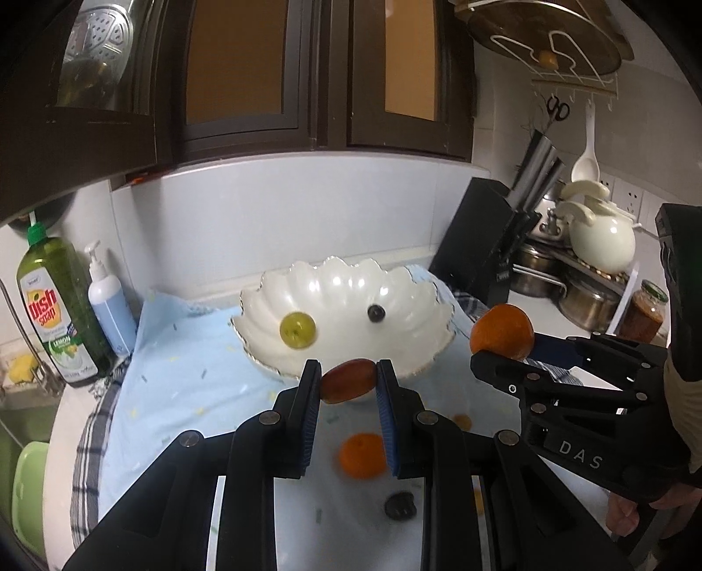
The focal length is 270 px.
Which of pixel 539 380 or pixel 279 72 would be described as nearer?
pixel 539 380

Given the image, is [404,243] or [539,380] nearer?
[539,380]

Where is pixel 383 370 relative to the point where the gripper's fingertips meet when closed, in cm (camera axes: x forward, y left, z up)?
(-2.1, -1.5, 0.5)

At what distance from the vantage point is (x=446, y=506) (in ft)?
0.139

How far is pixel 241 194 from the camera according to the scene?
0.360 meters

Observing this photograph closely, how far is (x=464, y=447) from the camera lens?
0.197 feet

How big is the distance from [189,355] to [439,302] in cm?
36.6

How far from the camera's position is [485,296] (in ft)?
1.453

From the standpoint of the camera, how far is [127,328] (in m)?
0.305

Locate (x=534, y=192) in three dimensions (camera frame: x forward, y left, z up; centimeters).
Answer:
(33.0, -29.7, 16.8)

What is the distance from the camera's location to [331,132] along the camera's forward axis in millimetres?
428

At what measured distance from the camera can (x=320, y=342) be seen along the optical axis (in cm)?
37.0

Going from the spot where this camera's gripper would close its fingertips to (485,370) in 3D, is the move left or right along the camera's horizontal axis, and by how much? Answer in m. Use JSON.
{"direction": "right", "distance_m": 0.078}

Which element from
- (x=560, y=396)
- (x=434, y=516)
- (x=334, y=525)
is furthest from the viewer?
(x=334, y=525)

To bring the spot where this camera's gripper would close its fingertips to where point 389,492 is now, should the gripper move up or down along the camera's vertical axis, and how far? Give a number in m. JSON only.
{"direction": "down", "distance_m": 0.139}

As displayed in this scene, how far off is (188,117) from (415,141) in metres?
0.475

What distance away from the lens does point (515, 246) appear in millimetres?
395

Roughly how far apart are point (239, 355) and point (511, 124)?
781 millimetres

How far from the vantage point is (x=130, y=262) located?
1.051ft

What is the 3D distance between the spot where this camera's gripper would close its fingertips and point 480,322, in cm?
8.8

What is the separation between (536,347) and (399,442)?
0.451 feet

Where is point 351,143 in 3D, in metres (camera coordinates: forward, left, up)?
(0.452, -0.007, 0.294)

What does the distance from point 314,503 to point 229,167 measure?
0.422 metres

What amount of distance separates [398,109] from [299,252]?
371 mm

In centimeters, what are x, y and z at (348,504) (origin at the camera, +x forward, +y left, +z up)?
(18.6, -0.1, -17.9)

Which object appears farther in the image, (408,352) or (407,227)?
(407,227)

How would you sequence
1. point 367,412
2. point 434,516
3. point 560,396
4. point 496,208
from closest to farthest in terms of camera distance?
point 434,516 < point 560,396 < point 367,412 < point 496,208
